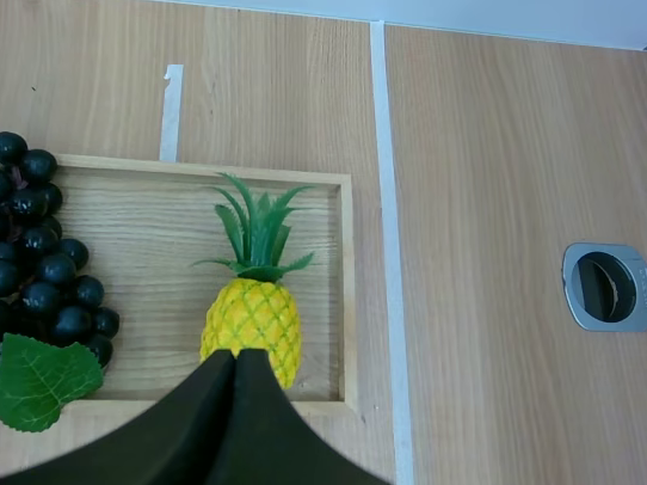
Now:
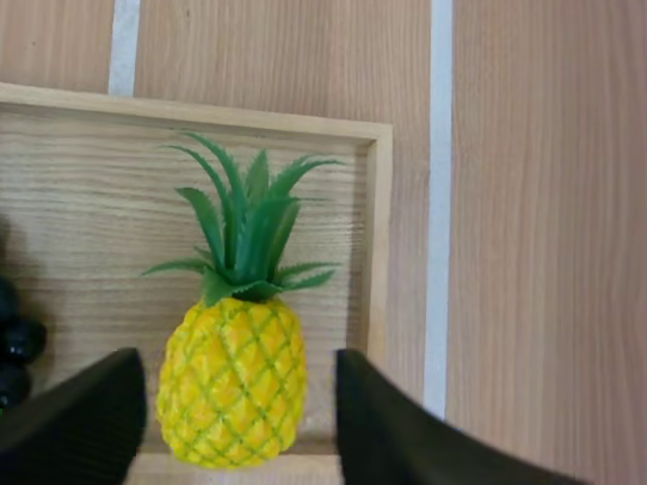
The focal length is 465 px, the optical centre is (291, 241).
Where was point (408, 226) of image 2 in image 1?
[369, 245]
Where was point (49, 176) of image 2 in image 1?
[121, 216]
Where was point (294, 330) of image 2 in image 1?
[291, 300]
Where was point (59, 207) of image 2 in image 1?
[127, 236]
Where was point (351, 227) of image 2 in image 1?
[328, 245]
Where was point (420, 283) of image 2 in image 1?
[381, 285]
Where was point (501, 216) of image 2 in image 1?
[436, 237]
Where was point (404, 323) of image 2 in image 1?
[371, 314]
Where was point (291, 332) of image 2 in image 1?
[289, 301]
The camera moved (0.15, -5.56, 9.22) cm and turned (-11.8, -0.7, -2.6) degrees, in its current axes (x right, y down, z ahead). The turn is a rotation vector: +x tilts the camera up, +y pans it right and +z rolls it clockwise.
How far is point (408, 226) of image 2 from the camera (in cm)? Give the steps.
In image 1: (369, 245)
Lens distortion: small
Corrected for the turn = (369, 245) rotated by (11.8, 0.7, 2.6) degrees = (378, 152)
Disparity in y = 152 − 226 = -74 px
Pixels from centre = 152 − 241 = -89 px
Depth = (focal length × move down − pixels from centre × move ahead) / disparity = (465 × (-5.56) − (-89) × 9.22) / (-74) = (-2585.4 − (-820.58)) / (-74) = -1764.82 / (-74) = 23.8 cm
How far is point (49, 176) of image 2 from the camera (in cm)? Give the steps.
In image 1: (121, 216)
Lens distortion: small
Corrected for the turn = (121, 216) rotated by (11.8, 0.7, 2.6) degrees = (125, 110)
Disparity in x = 125 − 49 = 76 px
Pixels from centre = 125 − 291 = -166 px
Depth = (focal length × move right − pixels from centre × move ahead) / disparity = (465 × 0.15 − (-166) × 9.22) / 76 = (69.75 − (-1530.52)) / 76 = 1600.27 / 76 = 21.1 cm
